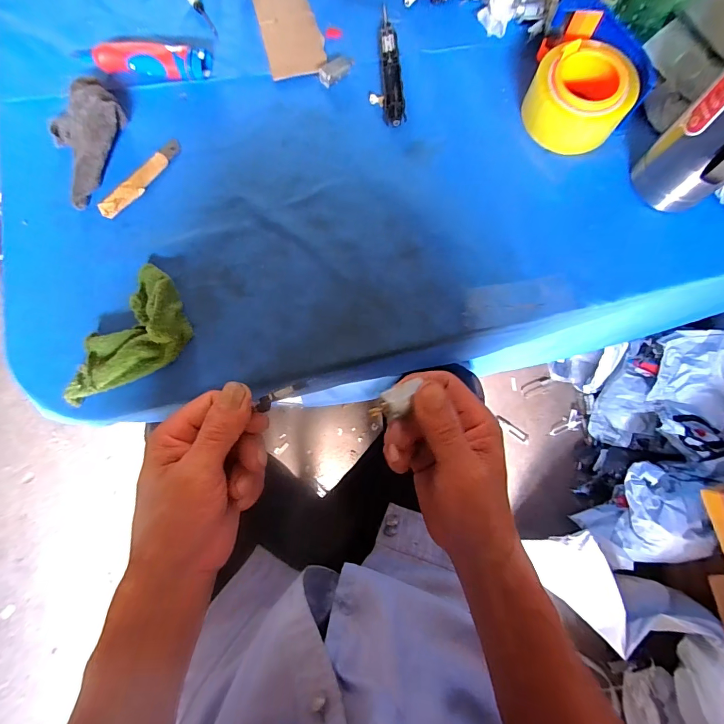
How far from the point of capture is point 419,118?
1.422ft

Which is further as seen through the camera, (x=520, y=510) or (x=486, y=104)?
(x=520, y=510)

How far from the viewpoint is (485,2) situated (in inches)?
18.49

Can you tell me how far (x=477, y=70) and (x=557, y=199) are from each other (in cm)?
18.9

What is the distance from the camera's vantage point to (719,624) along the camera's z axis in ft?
2.270

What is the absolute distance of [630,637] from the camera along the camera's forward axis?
73.7cm

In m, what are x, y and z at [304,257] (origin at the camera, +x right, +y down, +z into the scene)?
(-0.059, -0.108, 0.397)

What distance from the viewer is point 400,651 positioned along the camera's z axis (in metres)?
0.334

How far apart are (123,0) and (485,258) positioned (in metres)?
0.552

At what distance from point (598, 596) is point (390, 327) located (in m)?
0.789

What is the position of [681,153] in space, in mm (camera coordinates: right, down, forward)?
(307, -200, 368)

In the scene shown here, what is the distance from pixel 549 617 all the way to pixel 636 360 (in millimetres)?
846

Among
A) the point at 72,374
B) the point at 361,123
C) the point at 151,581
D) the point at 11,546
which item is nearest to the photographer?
the point at 151,581

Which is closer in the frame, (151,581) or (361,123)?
(151,581)

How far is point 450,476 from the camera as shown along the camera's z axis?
0.241 m

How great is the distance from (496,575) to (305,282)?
29.9 centimetres

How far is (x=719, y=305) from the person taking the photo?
0.592 meters

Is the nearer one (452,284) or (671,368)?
(452,284)

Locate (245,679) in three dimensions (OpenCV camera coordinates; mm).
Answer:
(-98, 266, 322)

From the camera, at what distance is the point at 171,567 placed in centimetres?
23.1

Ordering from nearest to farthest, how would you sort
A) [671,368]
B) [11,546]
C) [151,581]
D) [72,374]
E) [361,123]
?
[151,581] < [72,374] < [361,123] < [671,368] < [11,546]

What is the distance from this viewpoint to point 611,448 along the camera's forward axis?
92.3cm

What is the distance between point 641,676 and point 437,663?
80.7 centimetres
